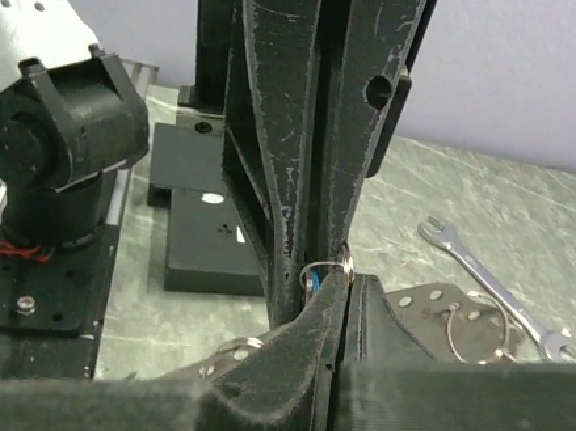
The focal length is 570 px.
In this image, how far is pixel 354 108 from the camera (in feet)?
0.53

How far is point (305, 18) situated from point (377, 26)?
0.064 ft

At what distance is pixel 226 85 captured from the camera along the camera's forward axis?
200 millimetres

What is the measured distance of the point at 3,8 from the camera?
0.36m

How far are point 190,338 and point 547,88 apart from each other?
23.91 inches

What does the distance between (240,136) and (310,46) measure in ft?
0.16

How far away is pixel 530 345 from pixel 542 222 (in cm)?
23.3

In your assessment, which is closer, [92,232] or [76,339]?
[76,339]

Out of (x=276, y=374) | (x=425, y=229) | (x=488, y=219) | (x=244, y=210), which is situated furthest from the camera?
(x=488, y=219)

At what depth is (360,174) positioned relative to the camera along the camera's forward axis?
0.16m

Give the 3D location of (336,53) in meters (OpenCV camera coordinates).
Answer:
(0.014, -0.045, 0.157)

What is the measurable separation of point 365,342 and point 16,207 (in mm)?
391

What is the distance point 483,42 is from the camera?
705 millimetres

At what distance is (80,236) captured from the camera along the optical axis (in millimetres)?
455

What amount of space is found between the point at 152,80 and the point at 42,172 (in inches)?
13.93

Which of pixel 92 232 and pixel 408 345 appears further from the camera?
pixel 92 232

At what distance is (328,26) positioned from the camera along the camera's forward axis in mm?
157

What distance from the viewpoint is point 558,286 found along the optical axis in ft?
1.99

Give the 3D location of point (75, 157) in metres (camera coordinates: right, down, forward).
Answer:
(-0.128, -0.036, 0.374)

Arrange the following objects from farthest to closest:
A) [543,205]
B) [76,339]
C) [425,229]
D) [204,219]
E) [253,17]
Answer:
[543,205] → [425,229] → [204,219] → [76,339] → [253,17]

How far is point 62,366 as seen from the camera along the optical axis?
39.7 cm

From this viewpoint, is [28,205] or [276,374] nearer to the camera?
[276,374]

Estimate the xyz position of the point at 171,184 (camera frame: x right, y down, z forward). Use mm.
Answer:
(-101, -28, 530)
